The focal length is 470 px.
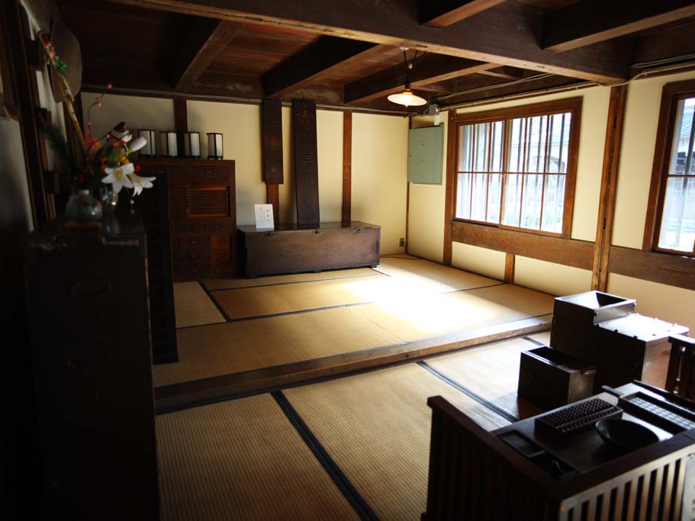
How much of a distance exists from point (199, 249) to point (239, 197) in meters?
0.90

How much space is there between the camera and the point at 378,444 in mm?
2279

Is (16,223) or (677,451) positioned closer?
(677,451)

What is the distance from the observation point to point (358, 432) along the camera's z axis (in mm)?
2384

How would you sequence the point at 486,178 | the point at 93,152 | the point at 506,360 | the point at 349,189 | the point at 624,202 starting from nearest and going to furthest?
the point at 93,152 < the point at 506,360 < the point at 624,202 < the point at 486,178 < the point at 349,189

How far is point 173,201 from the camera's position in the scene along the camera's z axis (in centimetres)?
507

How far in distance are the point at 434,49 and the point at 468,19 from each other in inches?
11.0

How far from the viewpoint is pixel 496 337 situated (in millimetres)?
3623

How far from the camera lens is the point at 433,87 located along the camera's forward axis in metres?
5.47

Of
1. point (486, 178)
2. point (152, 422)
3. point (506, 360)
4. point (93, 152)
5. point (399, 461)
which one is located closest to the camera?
point (152, 422)

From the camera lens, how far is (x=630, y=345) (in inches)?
103

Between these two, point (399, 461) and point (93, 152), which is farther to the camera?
point (399, 461)

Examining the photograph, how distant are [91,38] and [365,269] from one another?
3666 mm

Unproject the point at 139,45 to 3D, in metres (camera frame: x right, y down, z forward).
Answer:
(-1.83, -1.90, 4.17)

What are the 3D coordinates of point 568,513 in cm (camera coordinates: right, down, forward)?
(54, 62, 114)

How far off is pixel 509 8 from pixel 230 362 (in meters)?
2.95

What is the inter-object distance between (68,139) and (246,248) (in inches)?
94.4

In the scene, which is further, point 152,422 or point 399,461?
point 399,461

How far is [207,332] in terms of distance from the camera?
359cm

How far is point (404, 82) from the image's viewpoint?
13.8 ft

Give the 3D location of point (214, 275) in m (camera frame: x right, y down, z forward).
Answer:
(-1.51, 0.17, 5.36)

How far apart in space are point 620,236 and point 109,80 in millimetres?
5240

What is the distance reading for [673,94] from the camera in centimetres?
354
